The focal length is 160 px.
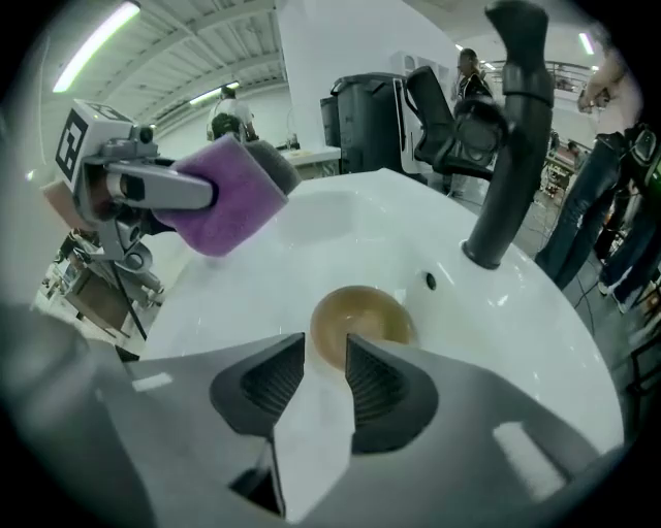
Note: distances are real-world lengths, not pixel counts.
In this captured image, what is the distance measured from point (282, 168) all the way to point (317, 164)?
0.875 m

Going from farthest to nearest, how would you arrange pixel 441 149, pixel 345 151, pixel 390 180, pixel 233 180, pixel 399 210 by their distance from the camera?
pixel 345 151 → pixel 441 149 → pixel 390 180 → pixel 399 210 → pixel 233 180

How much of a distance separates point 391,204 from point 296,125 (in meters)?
1.534

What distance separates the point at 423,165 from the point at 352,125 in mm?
668

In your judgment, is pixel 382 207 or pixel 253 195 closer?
pixel 253 195

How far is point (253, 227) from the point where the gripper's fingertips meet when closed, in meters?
0.107

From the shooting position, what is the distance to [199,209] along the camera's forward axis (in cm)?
11.2

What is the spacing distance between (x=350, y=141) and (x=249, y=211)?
1.303 m

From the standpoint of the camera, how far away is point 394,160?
1033 mm

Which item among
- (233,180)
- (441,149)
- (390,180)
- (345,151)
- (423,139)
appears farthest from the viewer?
(345,151)

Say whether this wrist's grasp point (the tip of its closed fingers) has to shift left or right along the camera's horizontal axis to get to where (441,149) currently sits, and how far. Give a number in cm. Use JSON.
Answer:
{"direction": "right", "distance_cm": 64.7}

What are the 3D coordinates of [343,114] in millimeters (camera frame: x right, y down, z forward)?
(127, -1183, 996)

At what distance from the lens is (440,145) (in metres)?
0.671

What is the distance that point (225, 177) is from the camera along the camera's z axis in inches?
4.35

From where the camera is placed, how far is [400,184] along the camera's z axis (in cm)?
29.1

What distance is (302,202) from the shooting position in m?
0.315

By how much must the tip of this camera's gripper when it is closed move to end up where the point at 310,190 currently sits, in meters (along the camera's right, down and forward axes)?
(-0.031, -0.207, 0.220)

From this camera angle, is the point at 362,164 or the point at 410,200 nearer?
the point at 410,200

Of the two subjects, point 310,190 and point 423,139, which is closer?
point 310,190

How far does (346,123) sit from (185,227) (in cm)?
140.1

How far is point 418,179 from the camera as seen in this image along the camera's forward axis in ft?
3.897

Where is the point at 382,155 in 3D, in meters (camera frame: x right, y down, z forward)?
(0.412, -0.790, 1.010)

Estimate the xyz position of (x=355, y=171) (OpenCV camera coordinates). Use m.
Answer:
(0.225, -0.714, 1.151)

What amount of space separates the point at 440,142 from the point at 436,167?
166mm

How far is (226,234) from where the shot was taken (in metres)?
0.130

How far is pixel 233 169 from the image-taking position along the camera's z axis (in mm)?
109
